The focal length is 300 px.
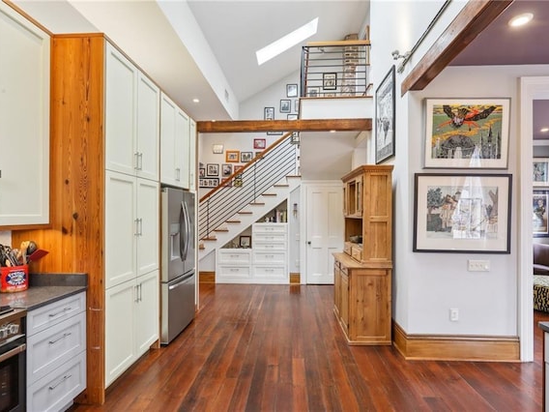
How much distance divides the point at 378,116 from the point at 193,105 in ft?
11.2

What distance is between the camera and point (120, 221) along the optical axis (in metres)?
2.50

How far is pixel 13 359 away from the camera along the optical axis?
1.72 meters

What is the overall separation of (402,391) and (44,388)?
2544 millimetres

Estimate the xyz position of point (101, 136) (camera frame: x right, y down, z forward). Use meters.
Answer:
(-1.28, -0.51, 2.27)

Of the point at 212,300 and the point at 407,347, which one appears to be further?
the point at 212,300

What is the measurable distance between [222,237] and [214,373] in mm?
3790

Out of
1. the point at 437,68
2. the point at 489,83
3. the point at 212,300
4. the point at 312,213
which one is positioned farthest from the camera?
the point at 312,213

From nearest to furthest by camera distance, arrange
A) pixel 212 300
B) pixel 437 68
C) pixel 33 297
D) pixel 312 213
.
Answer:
pixel 33 297 < pixel 437 68 < pixel 212 300 < pixel 312 213

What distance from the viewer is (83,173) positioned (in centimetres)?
227

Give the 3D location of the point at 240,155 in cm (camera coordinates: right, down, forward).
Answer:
(-91, -135, 812)

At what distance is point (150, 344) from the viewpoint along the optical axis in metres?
3.05

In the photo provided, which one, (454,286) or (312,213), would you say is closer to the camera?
(454,286)

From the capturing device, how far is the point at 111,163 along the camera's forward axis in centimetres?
238

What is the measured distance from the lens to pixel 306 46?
188 inches

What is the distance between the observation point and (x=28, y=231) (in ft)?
7.56

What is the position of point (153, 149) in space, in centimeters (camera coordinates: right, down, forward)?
(-121, -57, 307)

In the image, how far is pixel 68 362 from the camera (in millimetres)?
2089

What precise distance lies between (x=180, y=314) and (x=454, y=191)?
10.6ft

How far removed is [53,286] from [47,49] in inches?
67.7

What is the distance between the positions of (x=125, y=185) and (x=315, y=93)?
12.4 feet

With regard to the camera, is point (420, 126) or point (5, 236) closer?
point (5, 236)

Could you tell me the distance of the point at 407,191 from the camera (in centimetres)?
306
